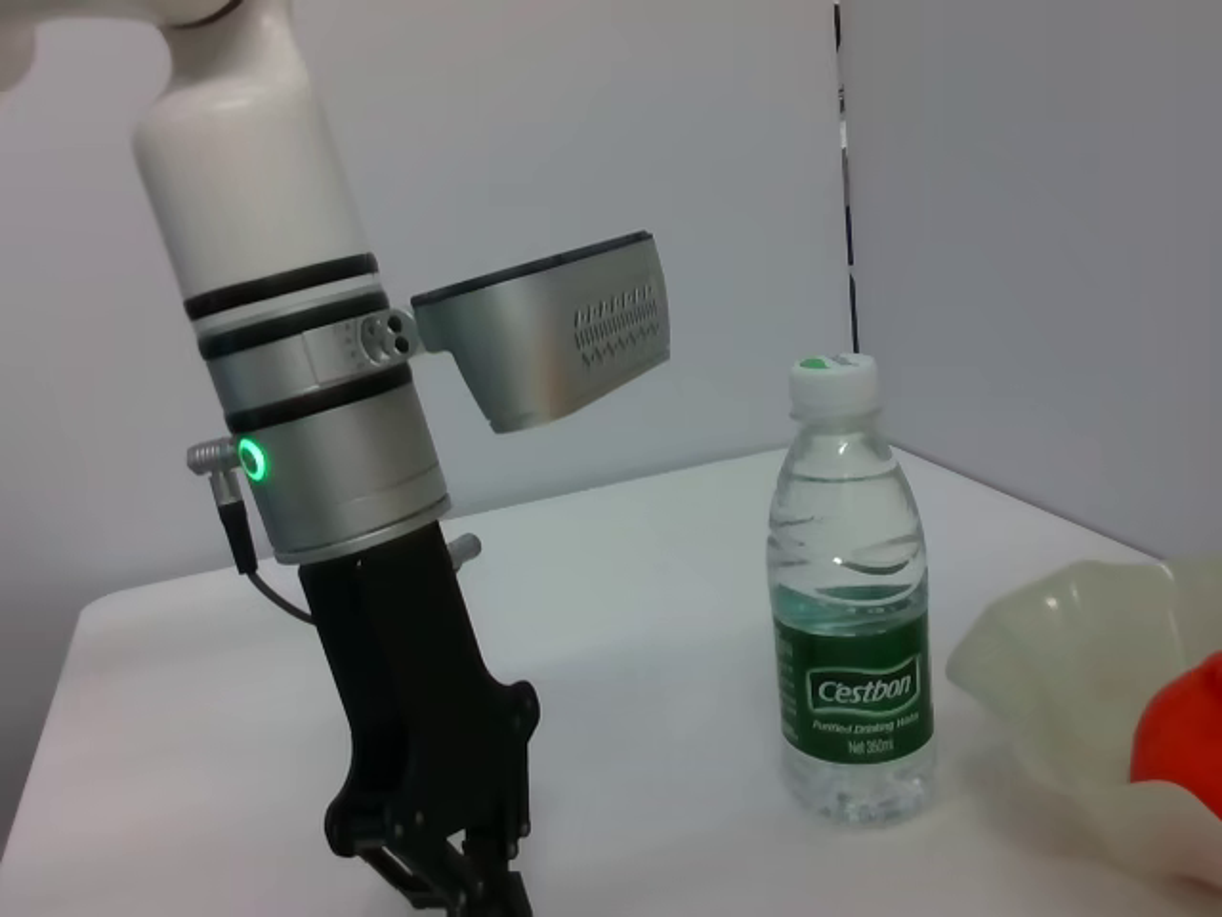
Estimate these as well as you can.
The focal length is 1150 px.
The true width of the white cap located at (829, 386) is 3 cm.
